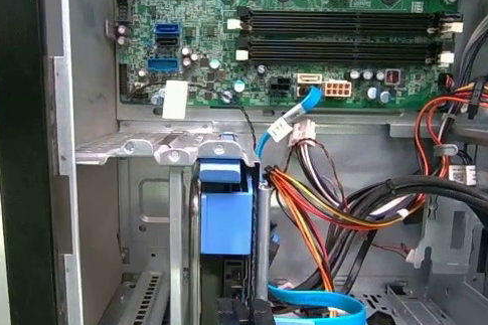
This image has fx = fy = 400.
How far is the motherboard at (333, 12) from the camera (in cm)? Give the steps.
Real span ~ 24.1 cm
Opposite edges: (116, 12), (457, 12)
Span in pixels = 457 - 116 = 341 px
Distance = focal length * real span / span in pixels = 400 * 24.1 / 341 = 28.3 cm
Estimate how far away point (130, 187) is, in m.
0.321
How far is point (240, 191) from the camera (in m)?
0.166
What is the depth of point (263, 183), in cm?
17.6
